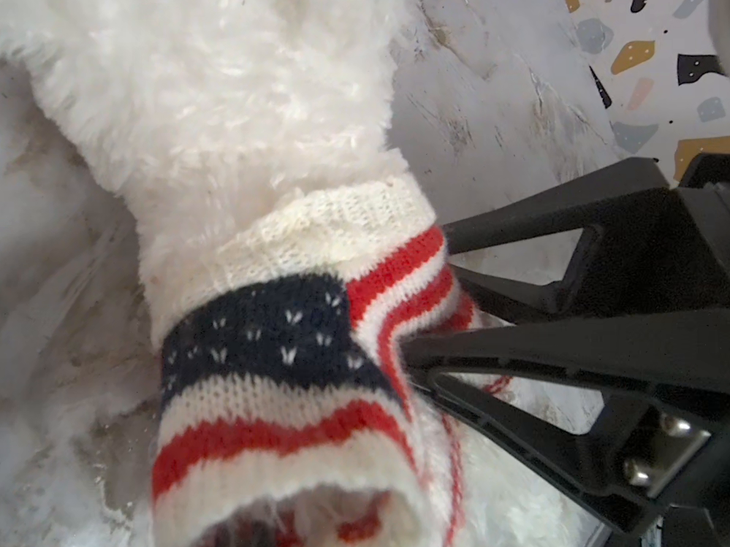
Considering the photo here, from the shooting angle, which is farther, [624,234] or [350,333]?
[624,234]

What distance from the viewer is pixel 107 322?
0.16m

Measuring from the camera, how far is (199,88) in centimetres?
10.9

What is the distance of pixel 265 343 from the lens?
100mm

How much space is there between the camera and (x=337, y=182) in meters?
0.12

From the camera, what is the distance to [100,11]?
97mm

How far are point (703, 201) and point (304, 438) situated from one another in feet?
0.45

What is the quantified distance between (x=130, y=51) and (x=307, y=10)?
0.135ft

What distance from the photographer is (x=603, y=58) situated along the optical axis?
2.119 ft

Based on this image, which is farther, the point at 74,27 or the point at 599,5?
the point at 599,5

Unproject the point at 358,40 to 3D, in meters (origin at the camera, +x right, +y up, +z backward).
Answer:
(-0.003, 0.051, -0.120)

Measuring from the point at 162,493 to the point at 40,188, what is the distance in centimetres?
11.6

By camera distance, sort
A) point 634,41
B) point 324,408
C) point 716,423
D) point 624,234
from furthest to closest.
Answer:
point 634,41 > point 624,234 > point 716,423 > point 324,408

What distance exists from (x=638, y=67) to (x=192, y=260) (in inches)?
25.66

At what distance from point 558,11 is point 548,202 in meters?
0.46

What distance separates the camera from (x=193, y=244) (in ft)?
0.36

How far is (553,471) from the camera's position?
0.16 m

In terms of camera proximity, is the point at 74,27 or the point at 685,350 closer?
the point at 74,27

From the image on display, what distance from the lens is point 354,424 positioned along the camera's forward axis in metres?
0.09

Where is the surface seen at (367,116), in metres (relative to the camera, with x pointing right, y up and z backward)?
(-0.001, 0.037, -0.130)

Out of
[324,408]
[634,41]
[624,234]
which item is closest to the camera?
[324,408]

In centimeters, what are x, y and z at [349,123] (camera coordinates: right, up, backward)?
(-0.5, 3.5, -12.7)

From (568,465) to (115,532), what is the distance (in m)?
0.14
